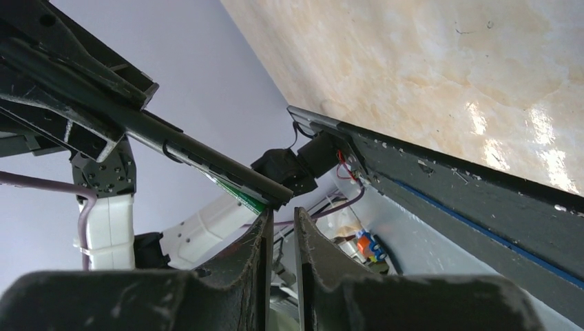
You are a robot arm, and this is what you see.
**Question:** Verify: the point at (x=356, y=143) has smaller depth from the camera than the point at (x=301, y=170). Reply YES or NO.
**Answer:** YES

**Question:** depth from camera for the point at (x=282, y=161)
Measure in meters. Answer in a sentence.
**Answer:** That's 0.50 m.

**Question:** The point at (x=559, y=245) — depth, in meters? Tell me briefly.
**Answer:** Roughly 0.18 m from the viewpoint.

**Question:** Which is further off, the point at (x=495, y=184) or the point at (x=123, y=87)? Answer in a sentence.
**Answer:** I think the point at (x=495, y=184).

